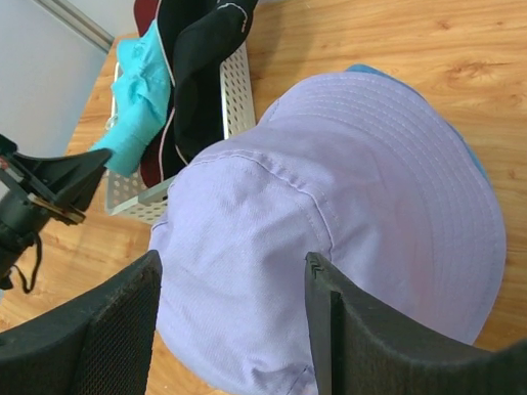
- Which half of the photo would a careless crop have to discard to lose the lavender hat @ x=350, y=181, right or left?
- Right.
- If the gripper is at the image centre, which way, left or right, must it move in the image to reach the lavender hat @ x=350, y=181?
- Right.
